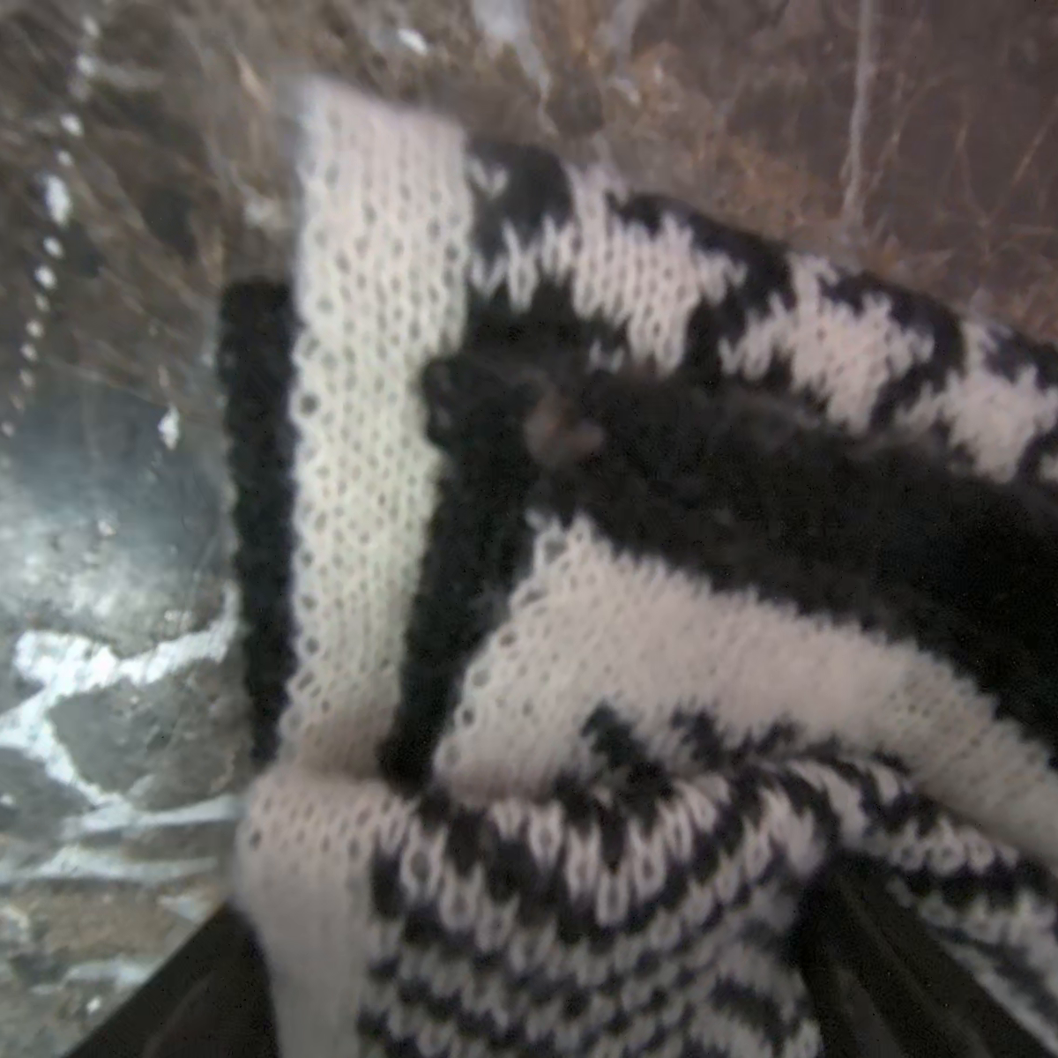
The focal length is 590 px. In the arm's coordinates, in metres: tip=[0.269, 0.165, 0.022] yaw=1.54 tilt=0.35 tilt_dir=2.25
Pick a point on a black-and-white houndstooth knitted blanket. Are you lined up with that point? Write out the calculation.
Black-and-white houndstooth knitted blanket: pixel (626, 629)
Going straight down, the gripper lands at: (534, 807)
Offset right in the image ~ 0.002 m
Offset up in the image ~ 0.047 m
Image right, in the arm's axes = (cos(yaw), sin(yaw)) = (cos(1.54), sin(1.54)) = (0.031, 1.000)
Image up, in the arm's axes = (-sin(yaw), cos(yaw)) = (-1.000, 0.031)
Move = offset right * image right + offset up * image up = 0.002 * (0.031, 1.000) + 0.047 * (-1.000, 0.031) = (-0.047, 0.003) m
Target = tip + move = (0.269, 0.165) + (-0.047, 0.003) = (0.222, 0.168) m
Length of the move = sqrt((-0.047)**2 + 0.003**2) = 0.047 m
Lined up (within 0.02 m)? 0.047 >= 0.02, so no
